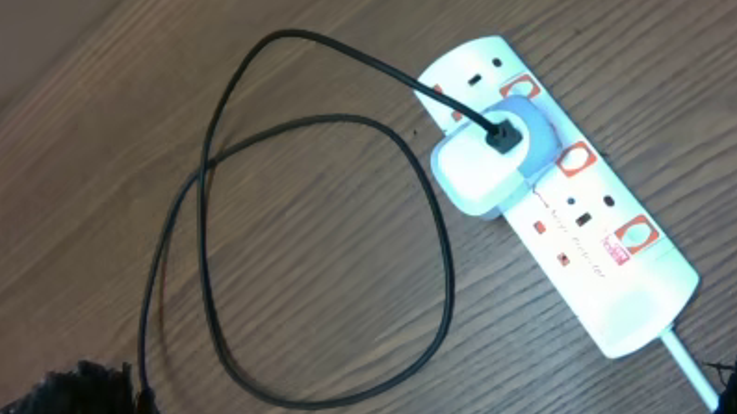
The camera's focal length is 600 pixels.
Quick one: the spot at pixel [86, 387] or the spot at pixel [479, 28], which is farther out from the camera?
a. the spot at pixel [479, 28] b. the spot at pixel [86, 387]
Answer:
a
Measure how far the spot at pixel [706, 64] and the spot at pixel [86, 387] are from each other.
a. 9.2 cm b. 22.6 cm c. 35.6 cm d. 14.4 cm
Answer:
c
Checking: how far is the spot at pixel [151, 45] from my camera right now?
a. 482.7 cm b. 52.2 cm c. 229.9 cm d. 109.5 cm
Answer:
b
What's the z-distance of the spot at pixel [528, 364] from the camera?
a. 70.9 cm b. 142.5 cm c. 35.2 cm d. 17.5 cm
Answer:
c
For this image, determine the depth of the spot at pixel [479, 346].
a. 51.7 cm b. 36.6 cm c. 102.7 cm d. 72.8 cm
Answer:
b
